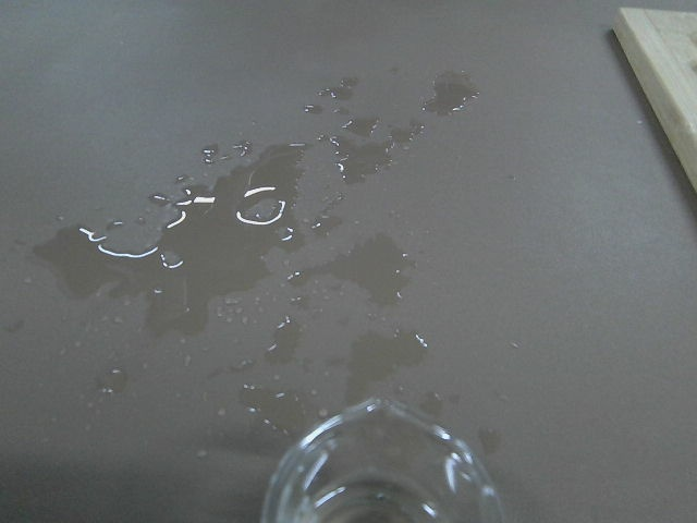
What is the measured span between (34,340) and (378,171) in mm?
185

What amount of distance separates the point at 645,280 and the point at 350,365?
0.473ft

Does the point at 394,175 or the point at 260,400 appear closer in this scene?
the point at 260,400

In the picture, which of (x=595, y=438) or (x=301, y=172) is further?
(x=301, y=172)

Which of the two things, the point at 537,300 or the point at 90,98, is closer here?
the point at 537,300

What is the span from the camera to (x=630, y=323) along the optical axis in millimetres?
216

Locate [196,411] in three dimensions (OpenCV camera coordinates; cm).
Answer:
(-5.6, 5.5, 18.5)

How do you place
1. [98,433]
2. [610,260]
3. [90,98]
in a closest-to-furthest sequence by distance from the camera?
1. [98,433]
2. [610,260]
3. [90,98]

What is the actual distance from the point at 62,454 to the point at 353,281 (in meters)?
0.128

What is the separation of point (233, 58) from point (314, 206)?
0.181m

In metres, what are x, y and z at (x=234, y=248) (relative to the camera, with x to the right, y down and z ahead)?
(-0.055, -0.005, 0.241)

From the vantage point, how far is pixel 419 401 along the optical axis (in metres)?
0.188

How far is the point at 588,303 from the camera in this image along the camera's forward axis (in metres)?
0.223

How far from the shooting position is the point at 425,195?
272mm

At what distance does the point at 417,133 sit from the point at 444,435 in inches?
7.66

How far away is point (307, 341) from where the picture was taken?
20.6cm

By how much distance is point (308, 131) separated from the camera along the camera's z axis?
12.27 inches

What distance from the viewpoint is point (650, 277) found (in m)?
0.234

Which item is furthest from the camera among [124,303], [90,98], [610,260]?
[90,98]

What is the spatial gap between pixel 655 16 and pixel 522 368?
359 mm

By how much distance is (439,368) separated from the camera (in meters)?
0.199

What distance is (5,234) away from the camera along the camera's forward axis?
24.5 centimetres

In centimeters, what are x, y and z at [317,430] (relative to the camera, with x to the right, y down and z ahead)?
(-1.1, 6.0, 17.7)
